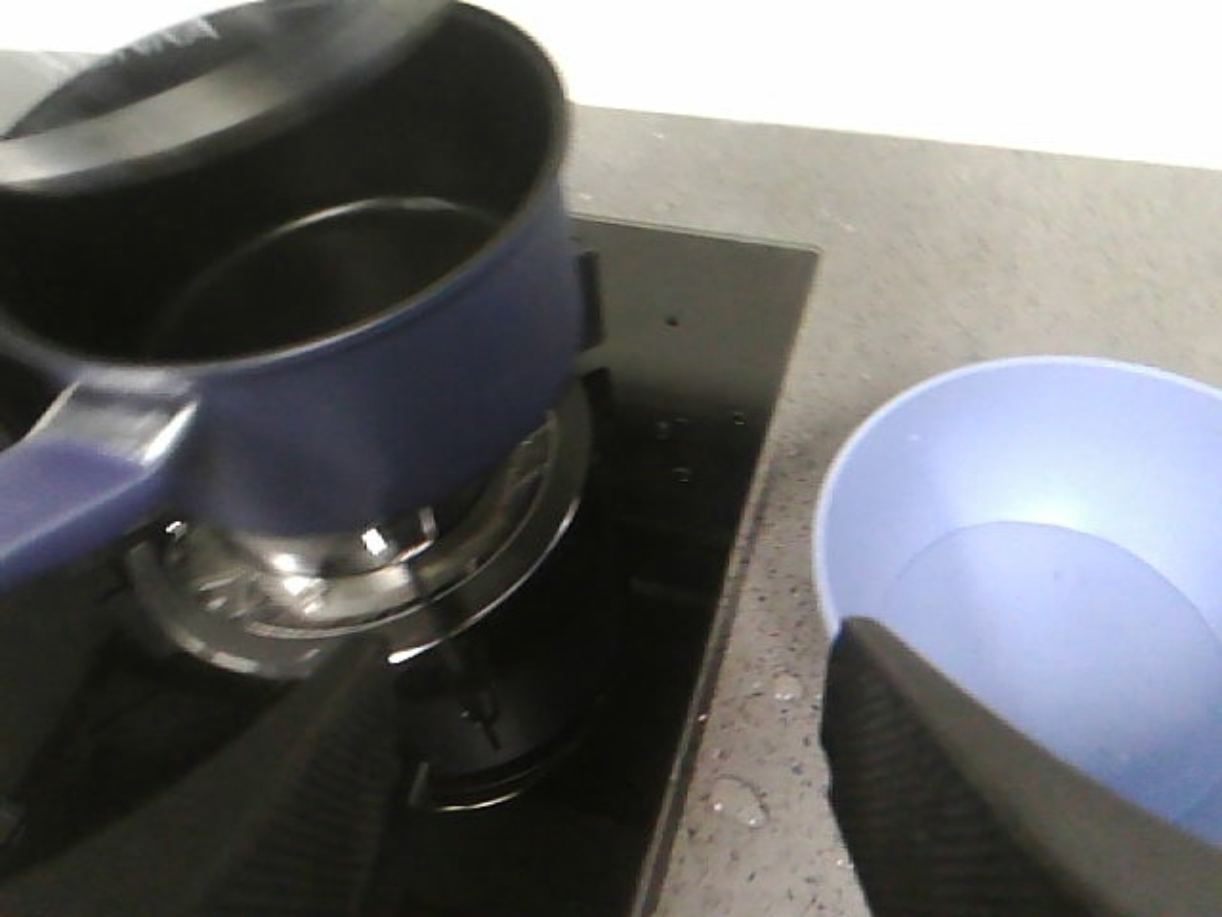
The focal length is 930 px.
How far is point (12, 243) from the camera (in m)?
0.240
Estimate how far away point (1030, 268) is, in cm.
41.5
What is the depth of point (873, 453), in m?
0.278
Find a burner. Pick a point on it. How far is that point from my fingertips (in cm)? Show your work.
Where the fingertips would meet: at (623, 692), depth: about 11.7 cm
Burner: at (252, 602), depth: about 32.3 cm
Forward = object depth - fingertip depth = 32.3 - 11.7 = 20.6 cm
Right of the fingertips: about -12.6 cm
Down from the fingertips: about 2.5 cm
Total distance = sqrt(forward^2 + right^2 + down^2) = sqrt(20.6^2 + (-12.6)^2 + 2.5^2) = 24.3 cm
